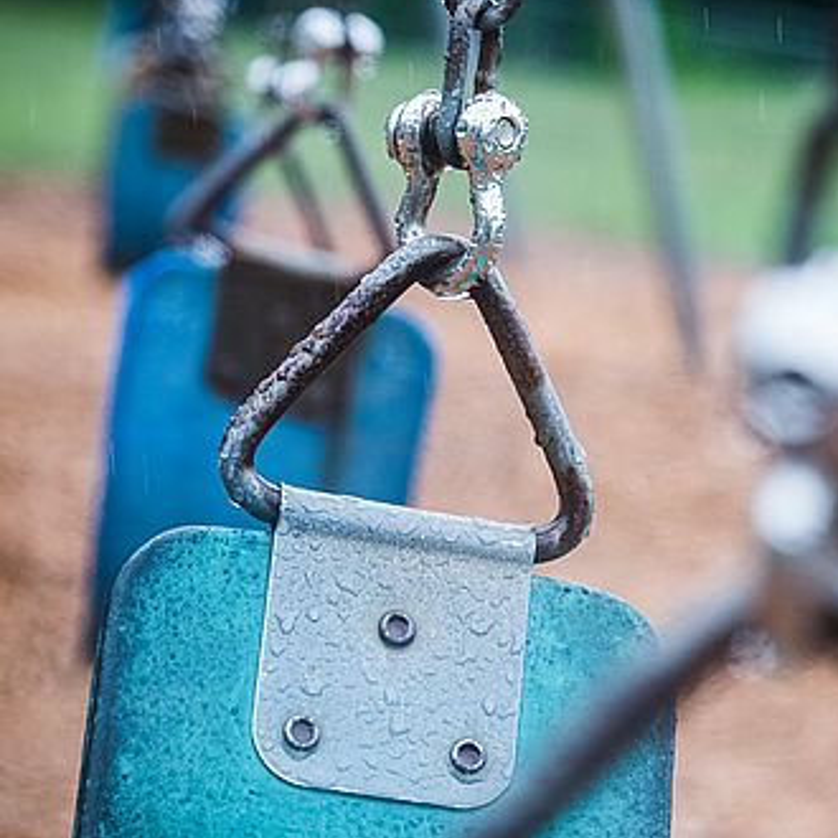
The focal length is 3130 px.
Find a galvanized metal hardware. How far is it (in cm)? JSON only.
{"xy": [351, 326], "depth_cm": 72.1}
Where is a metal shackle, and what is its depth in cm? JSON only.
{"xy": [481, 163], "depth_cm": 74.9}
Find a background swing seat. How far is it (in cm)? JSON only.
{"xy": [219, 366], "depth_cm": 110.9}
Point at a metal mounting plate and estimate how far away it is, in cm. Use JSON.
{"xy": [392, 651], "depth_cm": 78.2}
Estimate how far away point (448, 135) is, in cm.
75.0
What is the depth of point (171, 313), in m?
1.135
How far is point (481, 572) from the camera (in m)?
0.789
